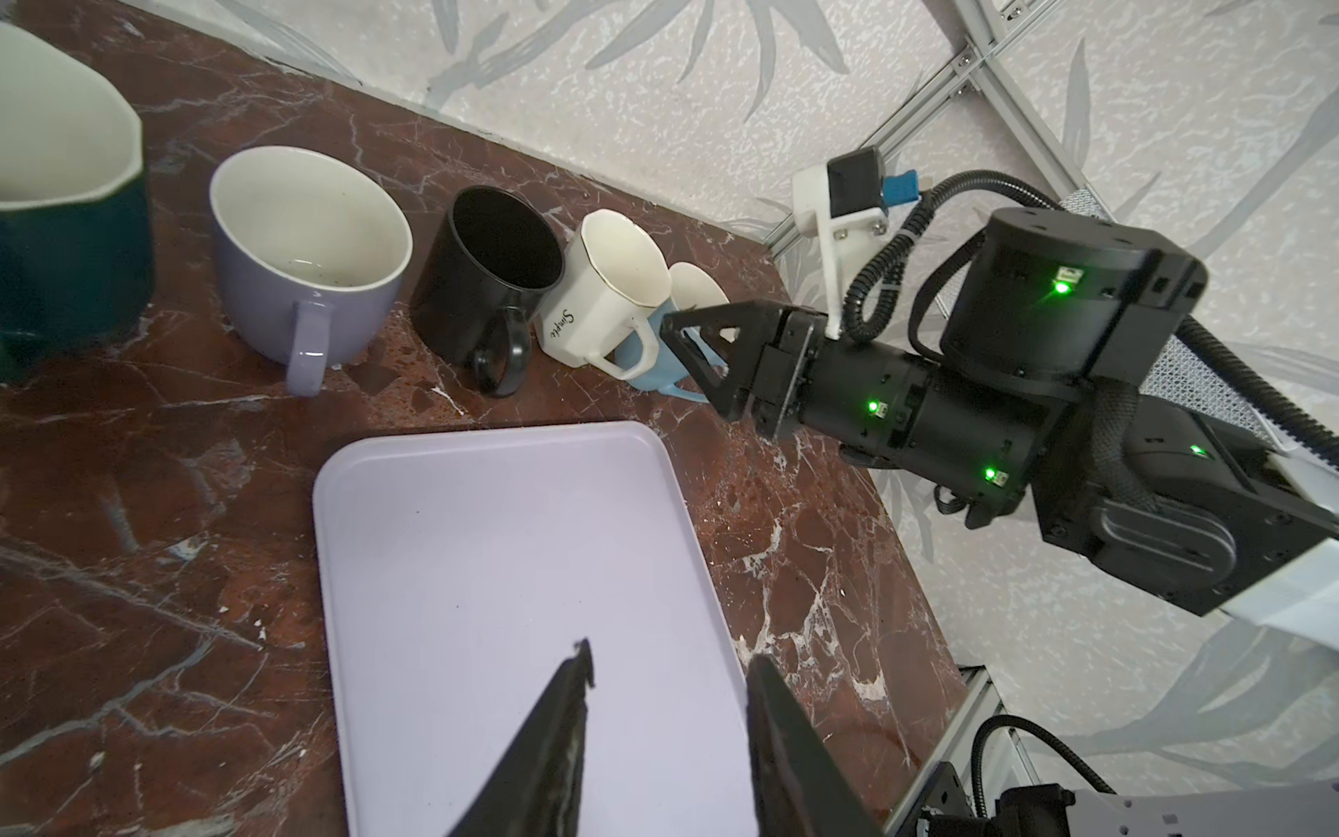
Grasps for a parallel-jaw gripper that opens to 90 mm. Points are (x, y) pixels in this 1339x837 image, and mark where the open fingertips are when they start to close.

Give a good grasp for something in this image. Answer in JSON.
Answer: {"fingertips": [[419, 246], [547, 316]]}

